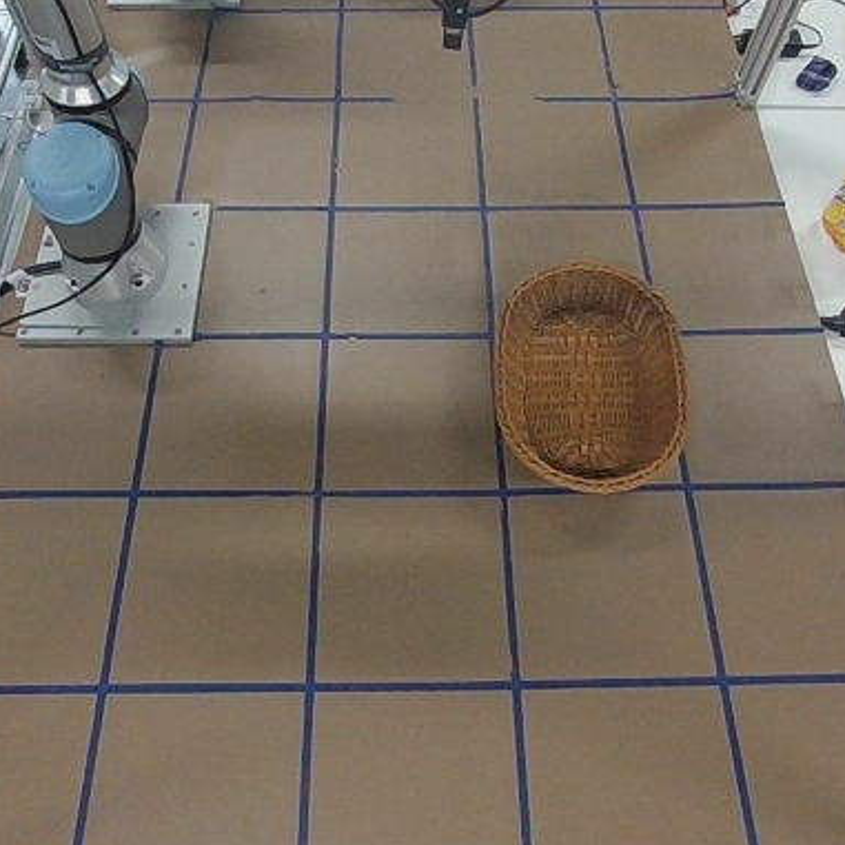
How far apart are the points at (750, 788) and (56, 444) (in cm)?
93.7
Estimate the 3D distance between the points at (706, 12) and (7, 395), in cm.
137.7
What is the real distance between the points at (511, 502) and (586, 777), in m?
0.325
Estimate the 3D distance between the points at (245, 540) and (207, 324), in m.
0.335
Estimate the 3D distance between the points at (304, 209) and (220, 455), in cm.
43.6
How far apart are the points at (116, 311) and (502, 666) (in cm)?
72.3
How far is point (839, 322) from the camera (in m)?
1.262
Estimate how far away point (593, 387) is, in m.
1.117
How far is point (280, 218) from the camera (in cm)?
129.1
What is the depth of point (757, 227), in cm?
127.2
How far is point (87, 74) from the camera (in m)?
1.039
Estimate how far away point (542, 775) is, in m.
0.896
